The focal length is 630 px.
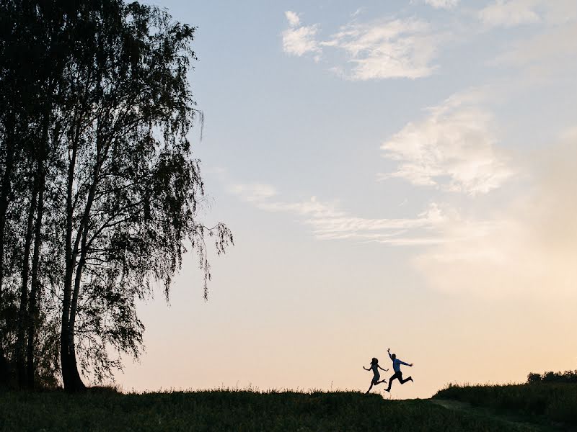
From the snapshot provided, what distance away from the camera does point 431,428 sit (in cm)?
1846

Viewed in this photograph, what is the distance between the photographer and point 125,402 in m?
22.3

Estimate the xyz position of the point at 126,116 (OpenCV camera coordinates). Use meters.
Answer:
(-7.65, -4.72, 29.79)

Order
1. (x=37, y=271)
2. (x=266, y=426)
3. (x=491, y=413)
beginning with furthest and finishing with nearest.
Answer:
(x=37, y=271)
(x=491, y=413)
(x=266, y=426)

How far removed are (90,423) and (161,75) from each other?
56.5 feet

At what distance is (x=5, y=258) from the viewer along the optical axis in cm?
2834

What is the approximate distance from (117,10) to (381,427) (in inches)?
898

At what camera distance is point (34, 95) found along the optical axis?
27840mm

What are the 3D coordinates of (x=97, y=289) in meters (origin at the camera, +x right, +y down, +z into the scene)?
(-8.44, 3.26, 27.79)

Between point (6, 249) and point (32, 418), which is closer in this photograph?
point (32, 418)

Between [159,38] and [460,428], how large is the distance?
74.3 feet

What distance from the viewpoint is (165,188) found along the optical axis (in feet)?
93.3

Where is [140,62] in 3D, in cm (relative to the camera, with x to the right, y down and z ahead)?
(-707, -735, 3009)

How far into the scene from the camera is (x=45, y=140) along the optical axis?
92.5ft

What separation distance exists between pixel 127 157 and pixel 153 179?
1.74 m

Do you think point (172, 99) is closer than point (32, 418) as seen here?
No

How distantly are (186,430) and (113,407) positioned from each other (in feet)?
18.5

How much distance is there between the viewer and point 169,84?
3022 cm

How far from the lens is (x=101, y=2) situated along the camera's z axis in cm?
3032

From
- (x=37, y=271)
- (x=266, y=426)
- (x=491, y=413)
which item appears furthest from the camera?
(x=37, y=271)

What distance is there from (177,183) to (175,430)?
1369 cm

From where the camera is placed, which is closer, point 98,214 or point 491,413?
point 491,413

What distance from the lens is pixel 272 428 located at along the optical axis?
1784cm
